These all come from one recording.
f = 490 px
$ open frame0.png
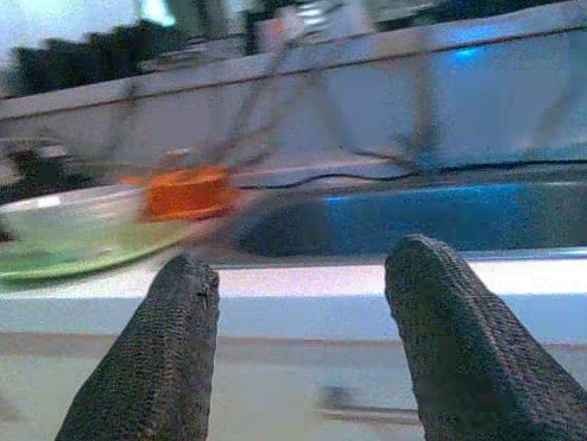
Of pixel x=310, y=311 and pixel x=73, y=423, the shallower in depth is pixel x=73, y=423.
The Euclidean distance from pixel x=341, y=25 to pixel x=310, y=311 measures 0.586 metres.
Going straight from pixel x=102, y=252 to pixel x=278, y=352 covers 0.258 metres.
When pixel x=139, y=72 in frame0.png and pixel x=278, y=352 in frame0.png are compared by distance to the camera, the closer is pixel x=278, y=352 in frame0.png.
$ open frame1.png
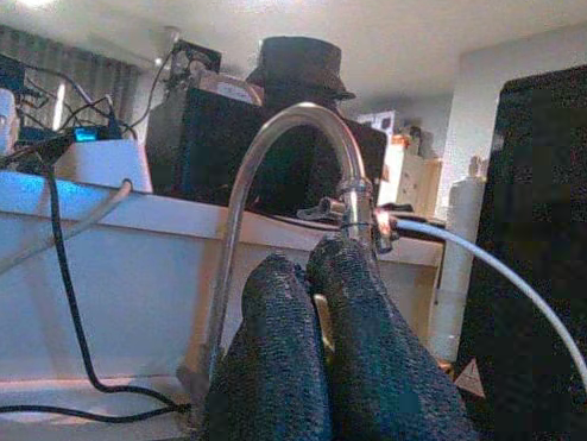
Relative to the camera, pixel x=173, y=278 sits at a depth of 0.504 metres.
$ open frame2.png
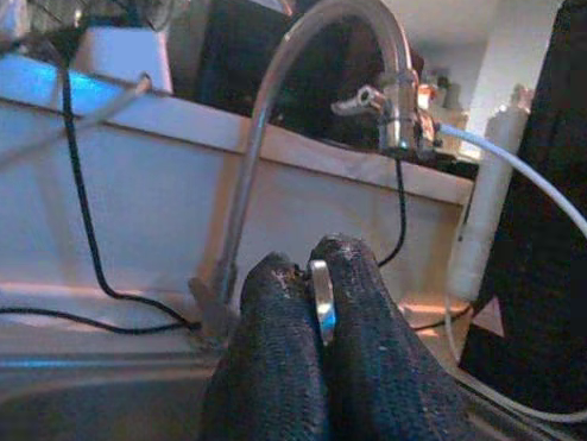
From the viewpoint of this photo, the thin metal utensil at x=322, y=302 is 0.075 metres away.
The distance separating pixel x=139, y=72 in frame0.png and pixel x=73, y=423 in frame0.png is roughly 1.008 metres.
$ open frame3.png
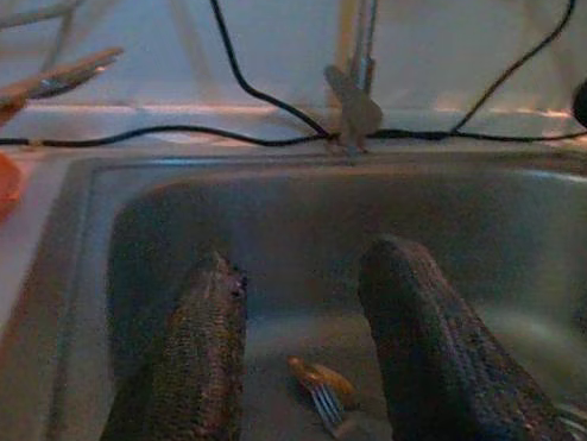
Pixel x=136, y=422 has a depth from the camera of 0.058 metres.
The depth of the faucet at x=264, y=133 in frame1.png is 0.443 metres.
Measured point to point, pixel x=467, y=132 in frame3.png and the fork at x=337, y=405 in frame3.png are 0.351 metres apart.
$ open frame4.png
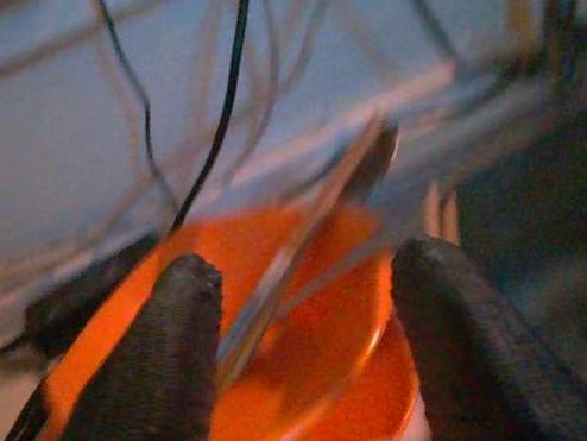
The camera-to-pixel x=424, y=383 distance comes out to 0.085 metres.
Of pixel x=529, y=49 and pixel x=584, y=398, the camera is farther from pixel x=529, y=49.
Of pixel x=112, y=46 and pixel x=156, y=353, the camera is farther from pixel x=112, y=46.
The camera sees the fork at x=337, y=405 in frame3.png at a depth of 0.384 metres.
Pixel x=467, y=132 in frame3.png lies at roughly 0.564 metres from the camera.
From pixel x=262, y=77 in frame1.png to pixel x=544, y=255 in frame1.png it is 0.442 metres.
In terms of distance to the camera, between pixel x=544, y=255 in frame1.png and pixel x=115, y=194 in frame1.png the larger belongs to pixel x=544, y=255 in frame1.png.
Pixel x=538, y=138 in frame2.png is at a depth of 0.545 metres.
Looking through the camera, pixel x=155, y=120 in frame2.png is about 0.436 metres away.
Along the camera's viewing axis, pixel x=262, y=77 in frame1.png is 0.709 metres out.
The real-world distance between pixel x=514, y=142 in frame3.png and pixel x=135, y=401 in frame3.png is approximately 0.598 metres.
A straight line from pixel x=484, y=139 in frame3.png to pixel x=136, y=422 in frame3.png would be 0.578 metres long.
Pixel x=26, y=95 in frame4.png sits 0.350 metres from the camera.
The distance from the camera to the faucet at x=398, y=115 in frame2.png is 0.309 metres.
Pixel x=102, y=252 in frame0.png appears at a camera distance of 0.508 metres.
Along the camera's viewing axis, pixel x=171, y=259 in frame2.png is 0.485 metres out.
